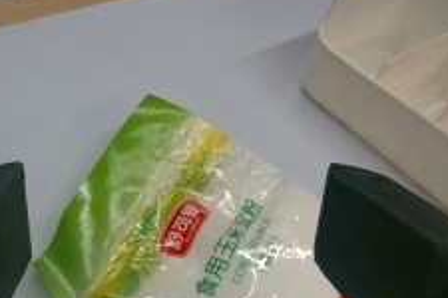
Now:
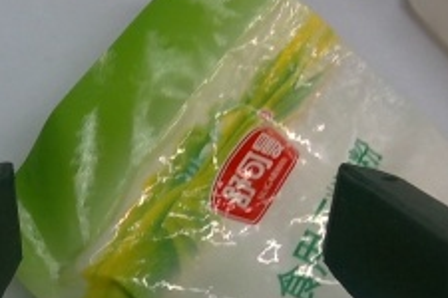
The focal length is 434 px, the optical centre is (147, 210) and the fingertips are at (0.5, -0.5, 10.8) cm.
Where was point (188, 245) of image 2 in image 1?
[145, 273]
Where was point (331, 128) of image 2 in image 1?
[229, 194]
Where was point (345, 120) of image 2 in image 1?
[238, 188]
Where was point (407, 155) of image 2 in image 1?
[277, 204]
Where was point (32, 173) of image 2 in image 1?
[57, 245]
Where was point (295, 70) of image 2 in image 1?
[204, 163]
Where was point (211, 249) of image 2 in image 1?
[157, 273]
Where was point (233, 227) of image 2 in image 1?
[170, 260]
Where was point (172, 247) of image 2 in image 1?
[136, 275]
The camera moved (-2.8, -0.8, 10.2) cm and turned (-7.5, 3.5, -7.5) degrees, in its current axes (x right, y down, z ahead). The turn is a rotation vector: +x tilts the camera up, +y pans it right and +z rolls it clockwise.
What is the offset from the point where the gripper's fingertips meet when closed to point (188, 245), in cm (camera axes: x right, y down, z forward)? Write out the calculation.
Match in image 1: (145, 273)
Lens distortion: small
Without the rotation = (145, 273) rotated by (7.5, -3.5, 7.5) degrees = (114, 213)
Disparity in x = 114 - 188 = -74 px
Pixels from centre = 114 - 147 = -33 px
Depth = (focal length * move right - pixels from centre * move ahead) / disparity = (434 * (-2.8) - (-33) * 10.2) / (-74) = (-1215.2 - (-336.6)) / (-74) = -878.6 / (-74) = 11.9 cm
Right of the camera = (x - centre x) * depth / focal length = (188 - 147) * 11.9 / 434 = 1.1 cm
Down from the camera = (y - centre y) * depth / focal length = (245 - 210) * 11.9 / 434 = 1.0 cm
From the fingertips = (right, down, depth) - fingertips = (1.1, 1.0, 11.9) - (0.5, -0.5, 10.8) = (0.6, 1.5, 1.1) cm
Would closing now pinch that exact spot? maybe
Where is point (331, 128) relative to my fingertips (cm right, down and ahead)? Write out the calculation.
Match in image 1: (229, 194)
Lens distortion: small
Without the rotation = (229, 194) rotated by (7.5, -3.5, 7.5) degrees = (208, 146)
Disparity in x = 208 - 331 = -123 px
Pixels from centre = 208 - 147 = 61 px
Depth = (focal length * move right - pixels from centre * move ahead) / disparity = (434 * (-2.8) - 61 * 10.2) / (-123) = (-1215.2 - 622.2) / (-123) = -1837.4 / (-123) = 14.9 cm
Right of the camera = (x - centre x) * depth / focal length = (331 - 147) * 14.9 / 434 = 6.3 cm
Down from the camera = (y - centre y) * depth / focal length = (128 - 210) * 14.9 / 434 = -2.8 cm
From the fingertips = (right, down, depth) - fingertips = (6.3, -2.8, 14.9) - (0.5, -0.5, 10.8) = (5.8, -2.3, 4.1) cm
Would closing now pinch that exact spot? no
